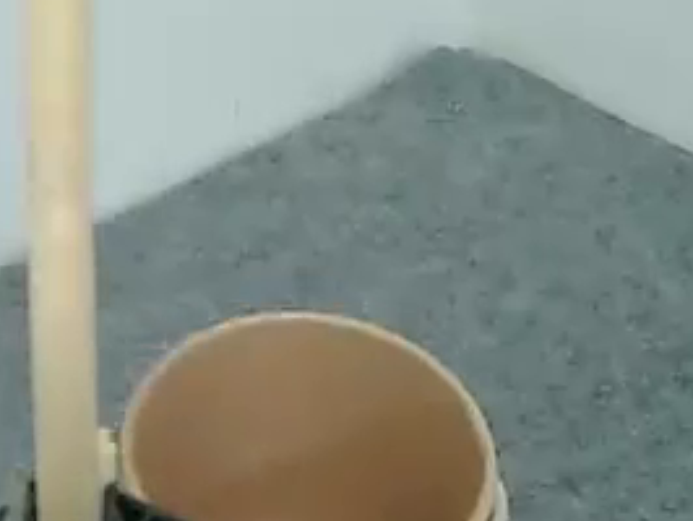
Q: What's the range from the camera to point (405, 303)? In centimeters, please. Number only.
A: 56.1
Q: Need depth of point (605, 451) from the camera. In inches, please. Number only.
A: 19.6
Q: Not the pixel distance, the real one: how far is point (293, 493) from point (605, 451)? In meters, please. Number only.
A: 0.228
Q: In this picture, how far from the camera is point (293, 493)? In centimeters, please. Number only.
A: 30.4
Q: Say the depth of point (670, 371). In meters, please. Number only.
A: 0.545
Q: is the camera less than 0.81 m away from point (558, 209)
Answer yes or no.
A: yes
